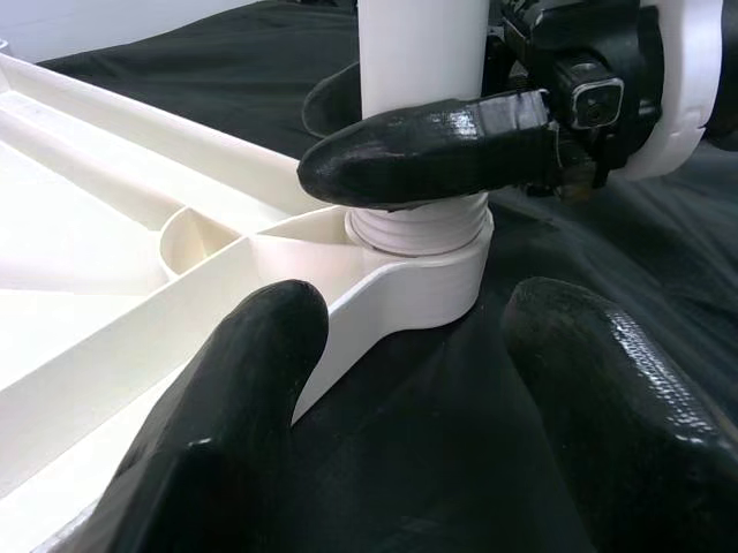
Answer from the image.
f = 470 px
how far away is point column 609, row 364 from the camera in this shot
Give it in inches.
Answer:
Approx. 2.6 in.
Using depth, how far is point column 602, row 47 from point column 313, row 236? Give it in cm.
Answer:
Approx. 9.4 cm.
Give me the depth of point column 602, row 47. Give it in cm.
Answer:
Approx. 10.9 cm.
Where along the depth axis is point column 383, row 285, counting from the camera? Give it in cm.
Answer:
Approx. 13.9 cm.
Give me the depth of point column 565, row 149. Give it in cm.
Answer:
Approx. 11.2 cm.
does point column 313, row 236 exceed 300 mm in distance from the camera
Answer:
No.
